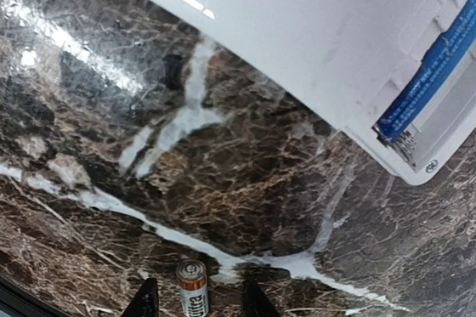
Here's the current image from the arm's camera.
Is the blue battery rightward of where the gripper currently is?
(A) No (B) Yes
(B) Yes

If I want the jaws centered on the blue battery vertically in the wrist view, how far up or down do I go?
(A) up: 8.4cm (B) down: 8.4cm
(A) up: 8.4cm

